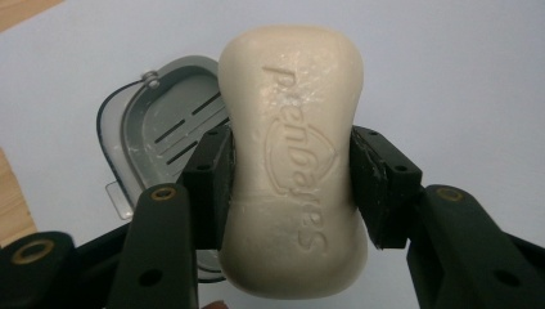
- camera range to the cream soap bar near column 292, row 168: 9.1 cm.
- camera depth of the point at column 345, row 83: 9.3 cm.
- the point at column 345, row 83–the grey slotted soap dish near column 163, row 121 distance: 12.5 cm.
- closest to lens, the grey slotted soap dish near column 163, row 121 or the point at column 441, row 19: The grey slotted soap dish near column 163, row 121.
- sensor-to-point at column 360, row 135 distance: 9.8 cm.
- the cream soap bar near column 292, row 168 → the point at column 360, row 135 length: 2.8 cm.
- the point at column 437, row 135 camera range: 20.9 cm.
